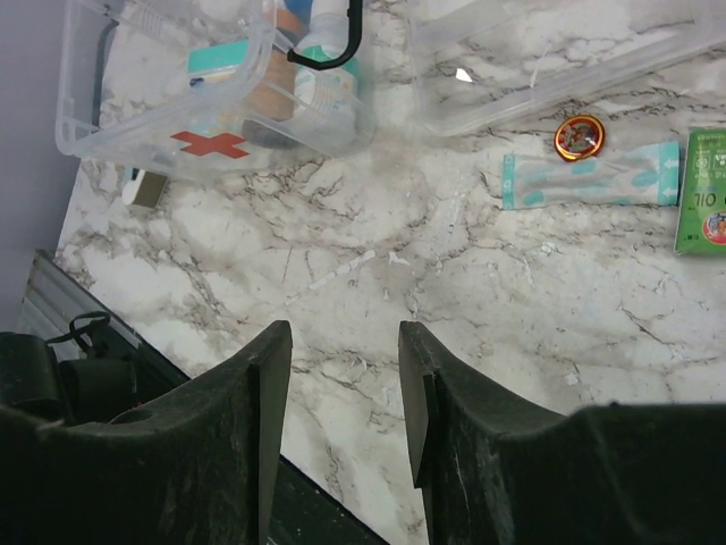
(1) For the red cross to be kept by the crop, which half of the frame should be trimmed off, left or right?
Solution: right
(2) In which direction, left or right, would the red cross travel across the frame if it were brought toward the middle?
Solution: right
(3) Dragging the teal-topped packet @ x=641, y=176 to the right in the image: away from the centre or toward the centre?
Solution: away from the centre
